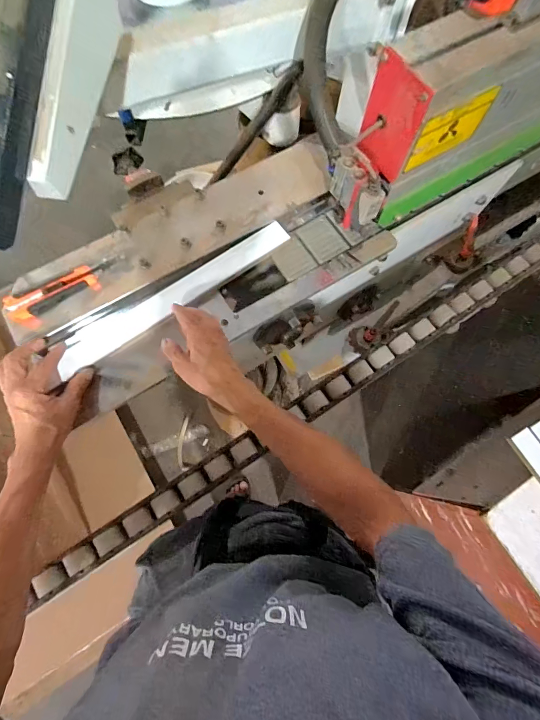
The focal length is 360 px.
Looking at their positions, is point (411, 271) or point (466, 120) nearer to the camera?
point (466, 120)

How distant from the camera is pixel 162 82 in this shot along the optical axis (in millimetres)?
475

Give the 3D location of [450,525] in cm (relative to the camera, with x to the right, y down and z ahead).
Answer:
(44.9, 41.4, 89.7)

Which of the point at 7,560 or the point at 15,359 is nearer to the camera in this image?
the point at 7,560

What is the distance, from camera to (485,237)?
3.446ft

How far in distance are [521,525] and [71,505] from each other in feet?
3.88

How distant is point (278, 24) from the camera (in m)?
0.47

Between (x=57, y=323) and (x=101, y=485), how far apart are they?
1068 millimetres

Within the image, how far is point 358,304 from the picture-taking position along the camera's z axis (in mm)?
857

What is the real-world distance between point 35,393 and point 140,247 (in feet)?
0.85

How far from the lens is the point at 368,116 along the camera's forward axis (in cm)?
45.2

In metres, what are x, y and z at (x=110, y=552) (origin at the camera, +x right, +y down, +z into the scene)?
(-0.207, 0.250, 0.468)

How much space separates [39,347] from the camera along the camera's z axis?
500mm

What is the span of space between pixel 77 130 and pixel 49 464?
0.36m

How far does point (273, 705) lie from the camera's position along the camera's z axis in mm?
197

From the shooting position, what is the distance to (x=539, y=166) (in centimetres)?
78.3

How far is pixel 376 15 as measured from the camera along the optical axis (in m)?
0.48

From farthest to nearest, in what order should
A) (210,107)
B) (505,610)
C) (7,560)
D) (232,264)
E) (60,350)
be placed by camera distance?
(505,610)
(210,107)
(232,264)
(60,350)
(7,560)

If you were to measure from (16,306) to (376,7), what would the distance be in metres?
0.63

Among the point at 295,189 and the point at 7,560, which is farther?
the point at 295,189

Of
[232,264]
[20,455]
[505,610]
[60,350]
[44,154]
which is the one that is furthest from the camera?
[505,610]

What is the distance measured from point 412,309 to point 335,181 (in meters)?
0.36

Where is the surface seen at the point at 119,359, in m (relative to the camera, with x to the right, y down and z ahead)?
(-0.220, -0.001, 0.526)
